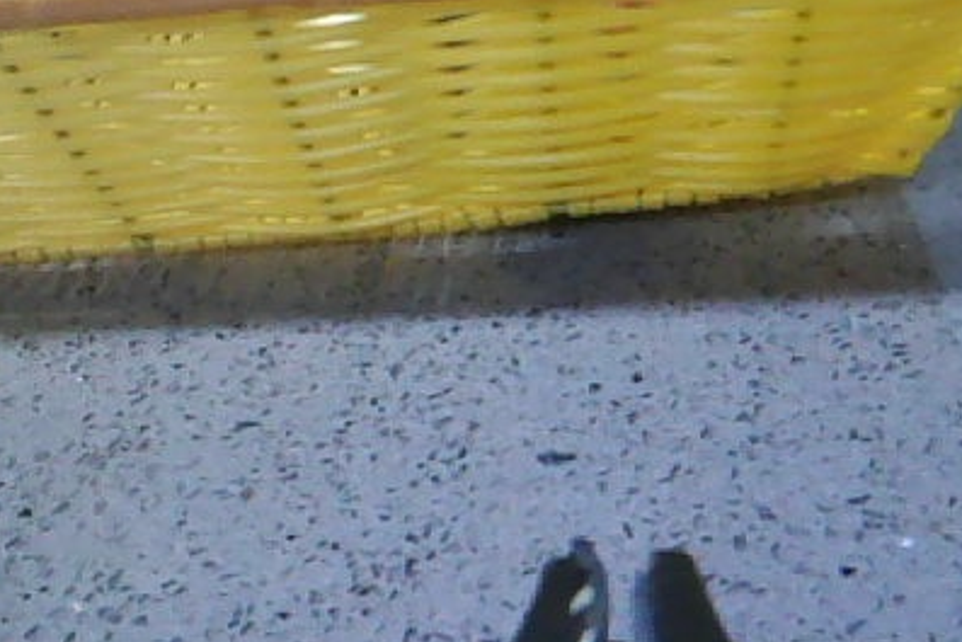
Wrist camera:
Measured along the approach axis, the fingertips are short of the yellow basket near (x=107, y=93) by 9.1 cm.
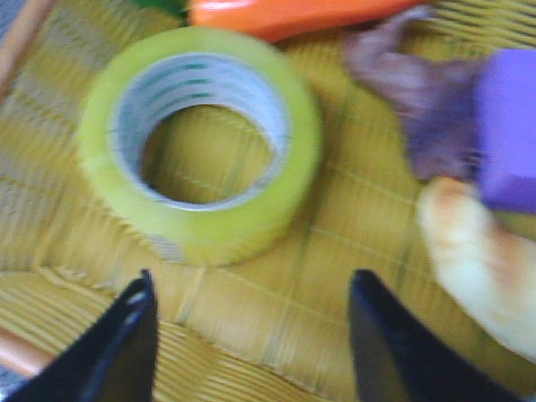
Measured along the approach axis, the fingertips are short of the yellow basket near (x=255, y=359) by 11.4 cm.
